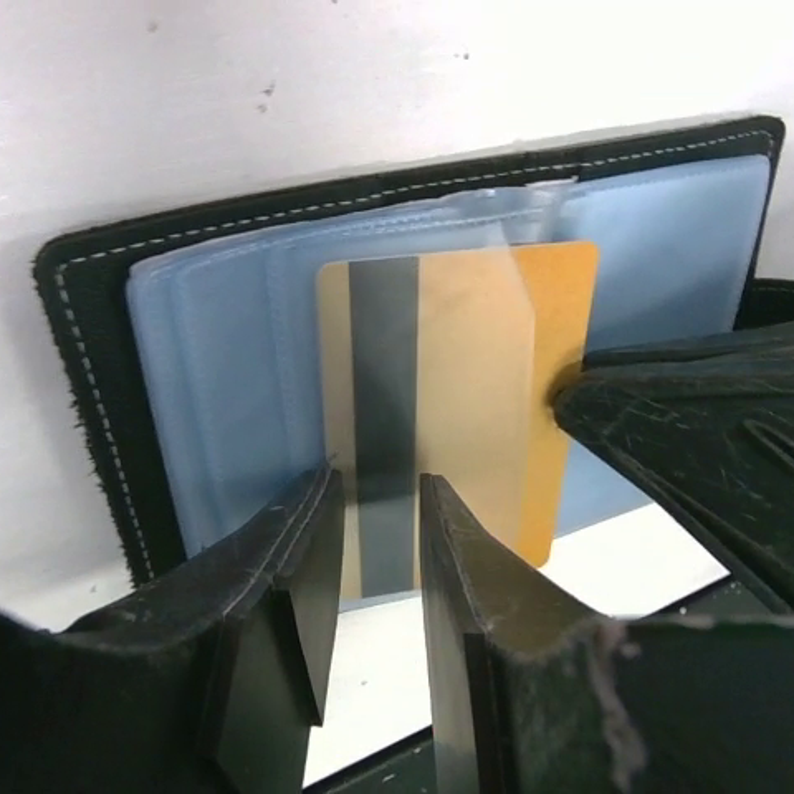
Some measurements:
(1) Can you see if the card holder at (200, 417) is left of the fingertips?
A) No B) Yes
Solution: B)
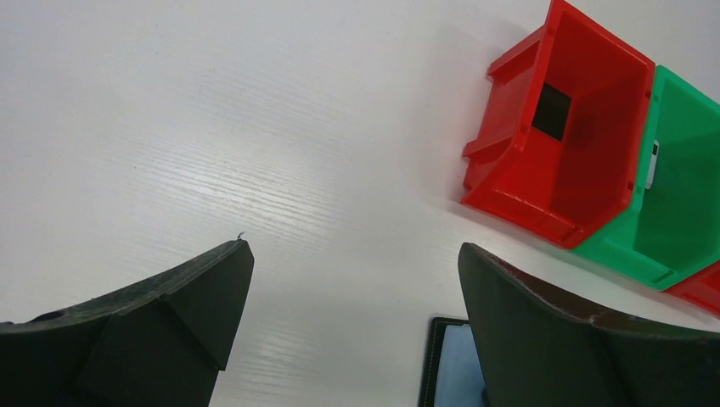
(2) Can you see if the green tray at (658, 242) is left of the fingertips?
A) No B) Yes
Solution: A)
